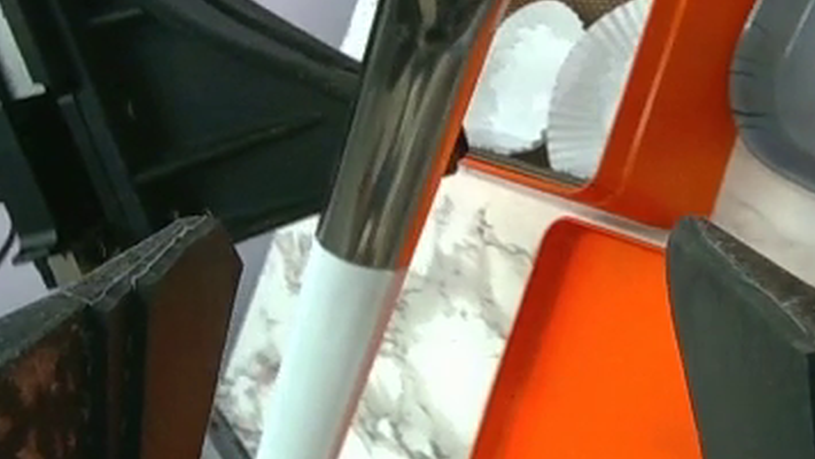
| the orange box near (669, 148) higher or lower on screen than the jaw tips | Higher |
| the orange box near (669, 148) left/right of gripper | Right |
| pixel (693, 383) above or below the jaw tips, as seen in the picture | Below |
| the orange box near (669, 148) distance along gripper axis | 12.8 cm |
